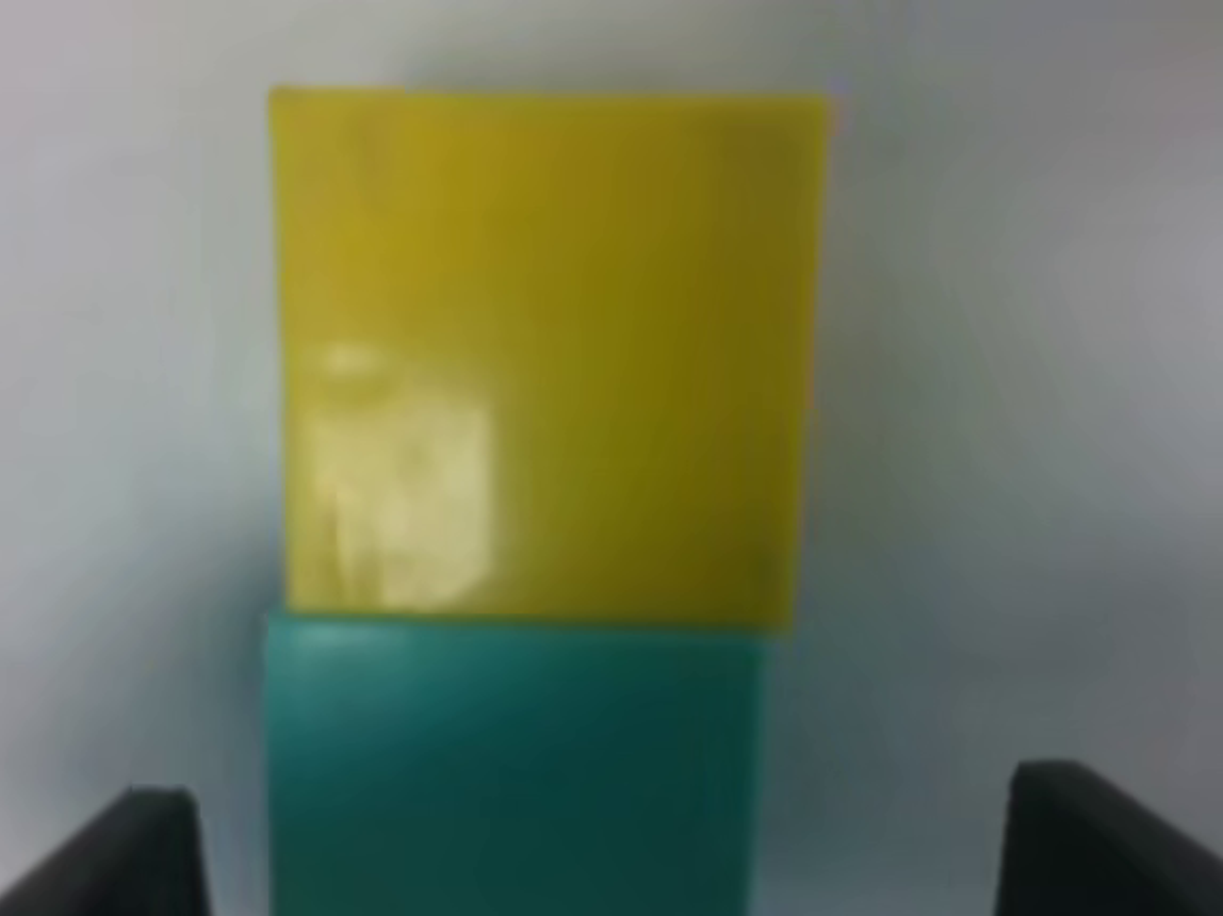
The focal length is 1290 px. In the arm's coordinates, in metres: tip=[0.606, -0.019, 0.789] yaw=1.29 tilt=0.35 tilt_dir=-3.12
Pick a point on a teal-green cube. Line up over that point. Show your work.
Teal-green cube: pixel (510, 823)
Going straight down, the gripper lands at: (572, 835)
Gap right in the picture ≈ -0.005 m
Gap up in the picture ≈ 0.005 m
Picture right, in the arm's axes = (cos(yaw), sin(yaw)) = (cos(1.29), sin(1.29)) = (0.277, 0.961)
Picture up, in the arm's axes = (-sin(yaw), cos(yaw)) = (-0.961, 0.277)
Move = gap right × picture right + gap up × picture up = -0.005 × (0.277, 0.961) + 0.005 × (-0.961, 0.277) = (-0.006, -0.003) m
New position = tip + move = (0.606, -0.019) + (-0.006, -0.003) = (0.600, -0.022) m
Distance to move = √((-0.006)² + (-0.003)²) = 0.007 m
Lined up to begin with (within 0.02 m)? 0.007 < 0.02, so yes
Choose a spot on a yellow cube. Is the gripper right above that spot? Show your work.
Yellow cube: pixel (552, 354)
Going straight down, the gripper lands at: (572, 835)
Gap right in the picture ≈ -0.002 m
Gap up in the picture ≈ 0.044 m
Picture right, in the arm's axes = (cos(yaw), sin(yaw)) = (cos(1.29), sin(1.29)) = (0.277, 0.961)
Picture up, in the arm's axes = (-sin(yaw), cos(yaw)) = (-0.961, 0.277)
Move = gap right × picture right + gap up × picture up = -0.002 × (0.277, 0.961) + 0.044 × (-0.961, 0.277) = (-0.043, 0.010) m
New position = tip + move = (0.606, -0.019) + (-0.043, 0.010) = (0.563, -0.009) m
Distance to move = √((-0.043)² + 0.010²) = 0.044 m
Lined up (within 0.02 m)? 0.044 ≥ 0.02, so no
